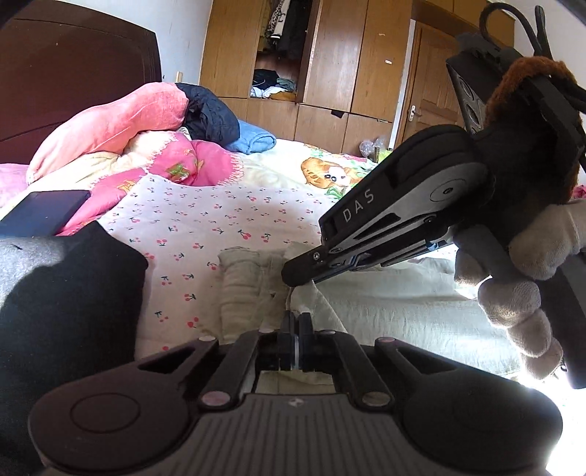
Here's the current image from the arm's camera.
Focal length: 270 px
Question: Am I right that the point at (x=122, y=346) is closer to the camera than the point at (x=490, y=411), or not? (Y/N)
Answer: N

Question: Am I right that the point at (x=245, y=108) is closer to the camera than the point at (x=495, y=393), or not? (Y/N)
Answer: N

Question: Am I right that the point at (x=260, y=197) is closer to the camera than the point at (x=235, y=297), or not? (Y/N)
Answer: N

